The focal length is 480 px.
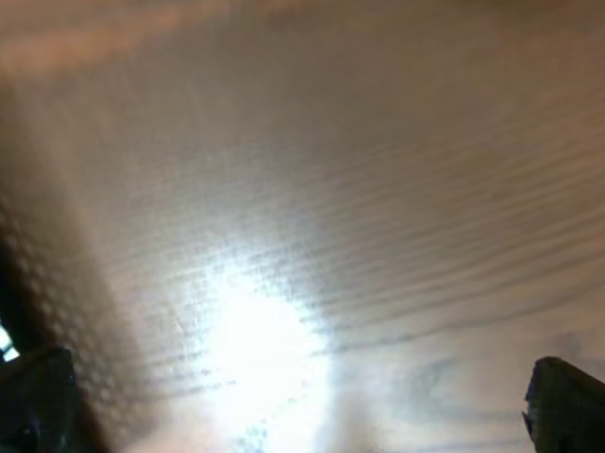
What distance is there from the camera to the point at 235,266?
0.231 m

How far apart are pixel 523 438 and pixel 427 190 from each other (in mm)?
148

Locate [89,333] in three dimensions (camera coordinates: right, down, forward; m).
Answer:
(-0.109, 0.055, 0.246)

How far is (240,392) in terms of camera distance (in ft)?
0.835

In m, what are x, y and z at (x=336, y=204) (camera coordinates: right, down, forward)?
(0.015, -0.010, 0.219)

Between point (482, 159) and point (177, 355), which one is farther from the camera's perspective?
point (177, 355)

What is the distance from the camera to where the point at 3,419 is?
77 millimetres

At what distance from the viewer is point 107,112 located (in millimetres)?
209

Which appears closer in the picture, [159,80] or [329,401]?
[159,80]

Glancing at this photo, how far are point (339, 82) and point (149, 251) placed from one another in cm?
11.8

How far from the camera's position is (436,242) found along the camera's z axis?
223 millimetres

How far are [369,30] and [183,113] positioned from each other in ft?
0.282

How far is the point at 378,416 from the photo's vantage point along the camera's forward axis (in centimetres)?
25.6

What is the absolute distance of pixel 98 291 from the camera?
0.238 m

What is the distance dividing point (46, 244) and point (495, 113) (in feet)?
0.704

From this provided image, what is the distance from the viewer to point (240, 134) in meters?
0.210

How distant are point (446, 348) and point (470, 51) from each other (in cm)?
14.0

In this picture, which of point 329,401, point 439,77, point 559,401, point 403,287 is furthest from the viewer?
point 329,401

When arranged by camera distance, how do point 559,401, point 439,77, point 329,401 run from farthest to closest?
1. point 329,401
2. point 439,77
3. point 559,401

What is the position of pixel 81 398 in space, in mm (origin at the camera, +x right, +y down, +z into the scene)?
(-119, 93, 259)

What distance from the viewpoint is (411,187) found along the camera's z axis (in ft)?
0.707

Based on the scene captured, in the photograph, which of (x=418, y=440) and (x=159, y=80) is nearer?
(x=159, y=80)

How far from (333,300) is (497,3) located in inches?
5.78
